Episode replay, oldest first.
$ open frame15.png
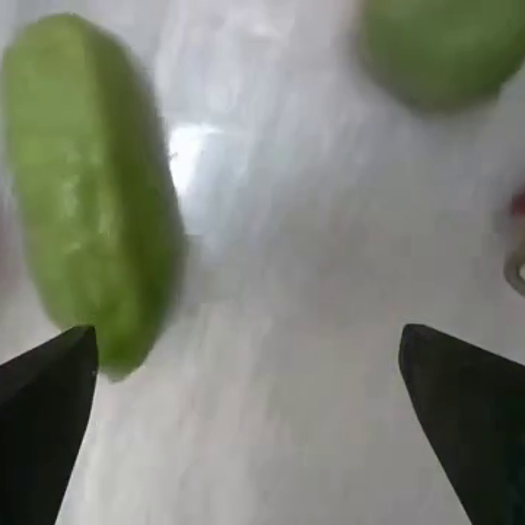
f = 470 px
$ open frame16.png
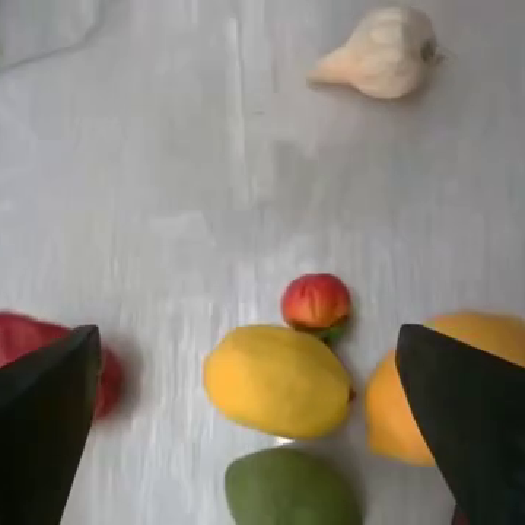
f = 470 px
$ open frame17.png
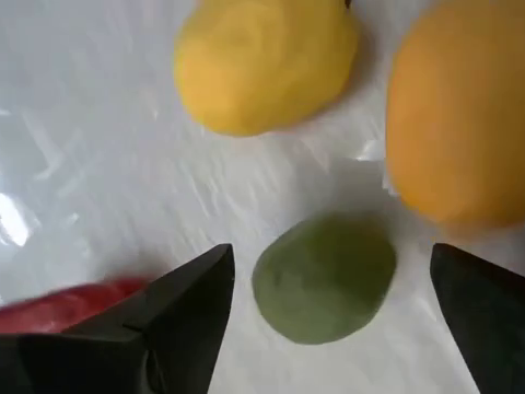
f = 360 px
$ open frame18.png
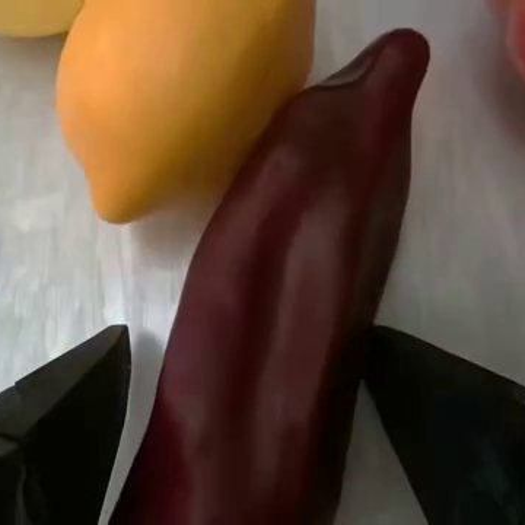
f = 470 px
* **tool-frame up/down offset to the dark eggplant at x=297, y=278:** up: 25 mm
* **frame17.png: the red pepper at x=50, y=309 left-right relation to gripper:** left
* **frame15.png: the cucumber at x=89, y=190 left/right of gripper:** left
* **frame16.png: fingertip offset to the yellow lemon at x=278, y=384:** right: 20 mm, down: 60 mm, forward: 75 mm
